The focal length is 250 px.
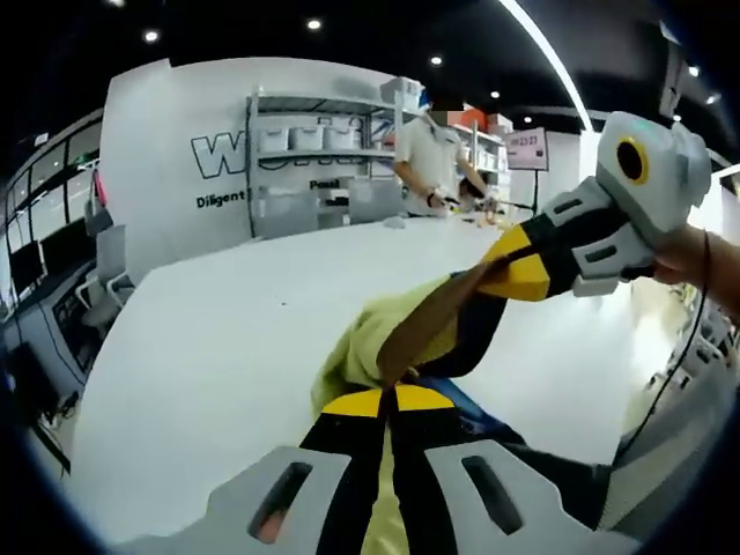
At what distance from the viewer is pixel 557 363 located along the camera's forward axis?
11.16 inches

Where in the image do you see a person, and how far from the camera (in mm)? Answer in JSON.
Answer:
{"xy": [430, 162], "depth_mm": 1369}

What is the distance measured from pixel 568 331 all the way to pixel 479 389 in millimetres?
253

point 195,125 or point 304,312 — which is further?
point 195,125

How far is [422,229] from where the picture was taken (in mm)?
1111

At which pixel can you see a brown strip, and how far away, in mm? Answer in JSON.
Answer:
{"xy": [445, 315], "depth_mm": 123}

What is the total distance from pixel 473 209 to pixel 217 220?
244.5 cm

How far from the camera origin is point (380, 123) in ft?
9.29

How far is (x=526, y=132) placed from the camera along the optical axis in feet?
4.94

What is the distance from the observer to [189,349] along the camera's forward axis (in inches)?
12.54

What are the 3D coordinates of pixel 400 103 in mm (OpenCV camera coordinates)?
(272, -1899, 2194)

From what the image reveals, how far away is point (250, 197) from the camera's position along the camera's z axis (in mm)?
2267

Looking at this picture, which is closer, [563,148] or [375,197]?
[375,197]

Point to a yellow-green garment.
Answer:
(353, 347)

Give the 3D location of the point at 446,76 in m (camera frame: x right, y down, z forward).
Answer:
(1.144, -3.221, 2.851)

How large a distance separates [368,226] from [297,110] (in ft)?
6.61

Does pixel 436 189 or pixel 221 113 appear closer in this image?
pixel 436 189

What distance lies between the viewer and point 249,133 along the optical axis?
199.1 centimetres

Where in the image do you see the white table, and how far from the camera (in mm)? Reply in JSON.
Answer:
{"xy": [220, 347], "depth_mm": 337}

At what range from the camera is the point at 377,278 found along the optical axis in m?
0.59

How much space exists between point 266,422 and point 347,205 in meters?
2.36
